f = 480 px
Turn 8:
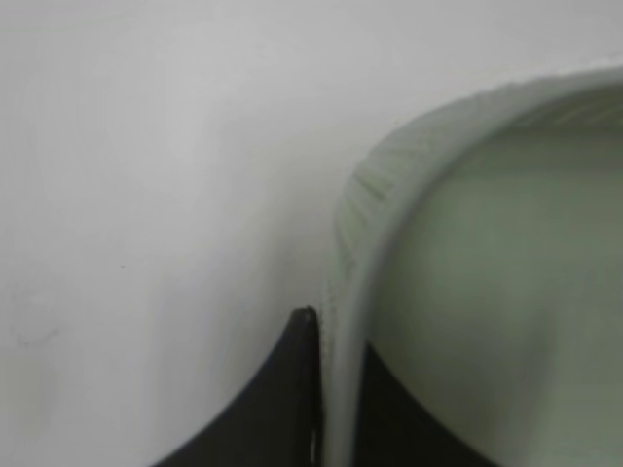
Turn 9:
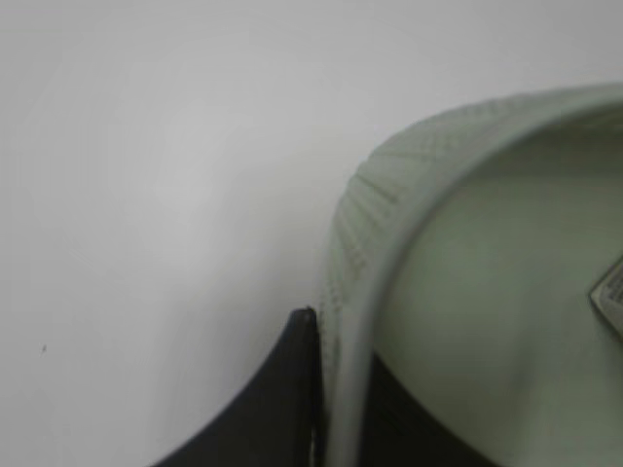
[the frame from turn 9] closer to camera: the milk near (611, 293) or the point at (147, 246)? milk near (611, 293)
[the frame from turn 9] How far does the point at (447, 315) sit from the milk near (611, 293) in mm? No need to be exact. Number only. 66
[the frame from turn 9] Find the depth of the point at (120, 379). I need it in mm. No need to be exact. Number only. 237
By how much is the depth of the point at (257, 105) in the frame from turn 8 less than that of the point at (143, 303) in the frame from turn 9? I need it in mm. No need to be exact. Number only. 43
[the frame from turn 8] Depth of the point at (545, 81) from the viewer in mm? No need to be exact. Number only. 208
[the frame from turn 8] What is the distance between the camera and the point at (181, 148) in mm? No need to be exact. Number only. 196
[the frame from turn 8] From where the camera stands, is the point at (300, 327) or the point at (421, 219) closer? point at (300, 327)
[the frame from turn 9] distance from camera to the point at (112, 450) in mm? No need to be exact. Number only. 235
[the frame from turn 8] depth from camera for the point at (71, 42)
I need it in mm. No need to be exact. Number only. 186
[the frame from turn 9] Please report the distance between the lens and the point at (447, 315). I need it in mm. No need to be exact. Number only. 185
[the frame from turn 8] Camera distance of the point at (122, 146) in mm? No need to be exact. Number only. 193
